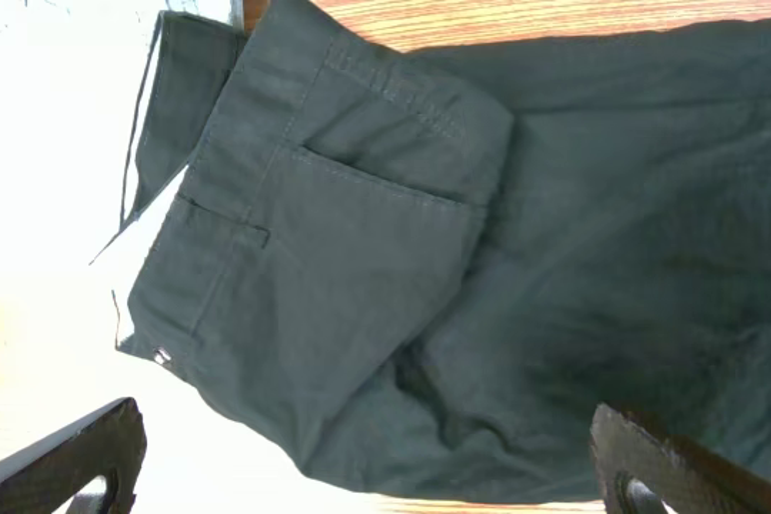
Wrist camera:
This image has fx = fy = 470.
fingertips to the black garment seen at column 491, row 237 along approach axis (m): 0.213
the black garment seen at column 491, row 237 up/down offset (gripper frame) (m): 0.051 down
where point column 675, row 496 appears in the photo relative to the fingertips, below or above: below
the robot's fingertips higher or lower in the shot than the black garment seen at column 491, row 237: lower
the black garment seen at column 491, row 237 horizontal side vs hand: right
